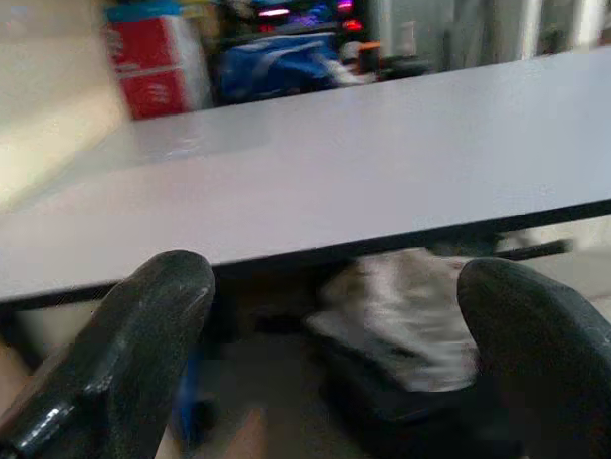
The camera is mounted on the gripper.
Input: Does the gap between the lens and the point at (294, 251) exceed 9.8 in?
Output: Yes.
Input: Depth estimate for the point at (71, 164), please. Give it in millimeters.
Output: Looks like 655 mm.
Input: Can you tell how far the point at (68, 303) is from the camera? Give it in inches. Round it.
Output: Depth: 12 in.
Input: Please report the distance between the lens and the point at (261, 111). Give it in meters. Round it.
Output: Its depth is about 0.82 m.
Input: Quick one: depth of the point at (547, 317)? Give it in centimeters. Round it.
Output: Roughly 7 cm.
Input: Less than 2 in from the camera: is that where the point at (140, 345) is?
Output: No.
